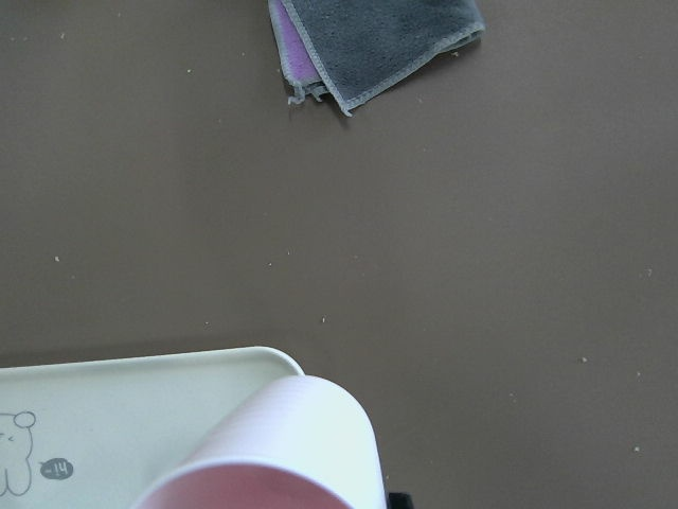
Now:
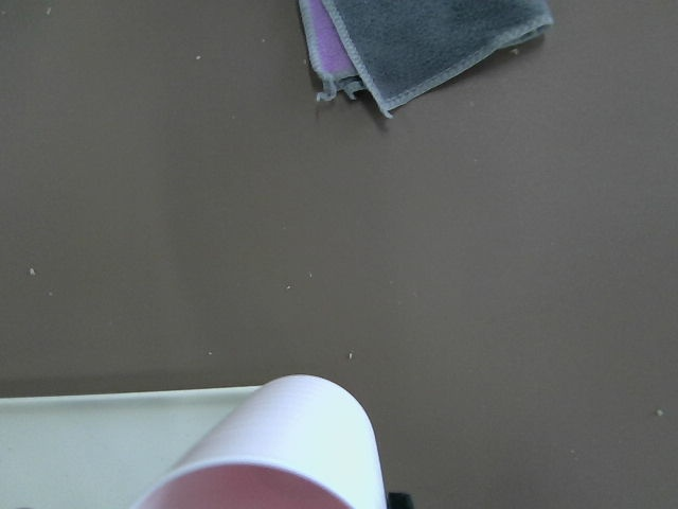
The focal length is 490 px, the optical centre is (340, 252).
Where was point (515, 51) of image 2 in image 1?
[456, 54]
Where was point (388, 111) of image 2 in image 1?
[348, 111]
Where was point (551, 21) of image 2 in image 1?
[483, 28]
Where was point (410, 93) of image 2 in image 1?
[367, 94]
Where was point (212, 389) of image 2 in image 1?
[210, 352]
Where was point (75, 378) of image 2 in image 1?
[96, 347]
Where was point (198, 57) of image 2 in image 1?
[189, 71]
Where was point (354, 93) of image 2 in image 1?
[320, 96]
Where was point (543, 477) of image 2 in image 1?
[489, 417]
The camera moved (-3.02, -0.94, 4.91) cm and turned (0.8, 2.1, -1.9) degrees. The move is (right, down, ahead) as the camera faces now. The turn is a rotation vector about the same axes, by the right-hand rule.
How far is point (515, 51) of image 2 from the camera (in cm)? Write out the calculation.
Same point in image 1: (456, 54)
Lens distortion: small
With the camera's turn undone = (456, 54) rotated by (-0.8, -2.1, 1.9) degrees = (443, 67)
Shift in x = 443 - 515 = -72 px
Pixels from centre = 443 - 340 = 103 px
Depth = (focal length * move right - pixels from centre * move ahead) / shift = (490 * (-3.02) - 103 * 4.91) / (-72) = (-1479.8 - 505.73) / (-72) = -1985.53 / (-72) = 27.6 cm
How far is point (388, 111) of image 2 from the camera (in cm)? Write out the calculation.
Same point in image 1: (348, 111)
Lens distortion: small
With the camera's turn undone = (348, 111) rotated by (-0.8, -2.1, 1.9) degrees = (335, 118)
Shift in x = 335 - 388 = -53 px
Pixels from centre = 335 - 340 = -5 px
Depth = (focal length * move right - pixels from centre * move ahead) / shift = (490 * (-3.02) - (-5) * 4.91) / (-53) = (-1479.8 - (-24.55)) / (-53) = -1455.25 / (-53) = 27.5 cm
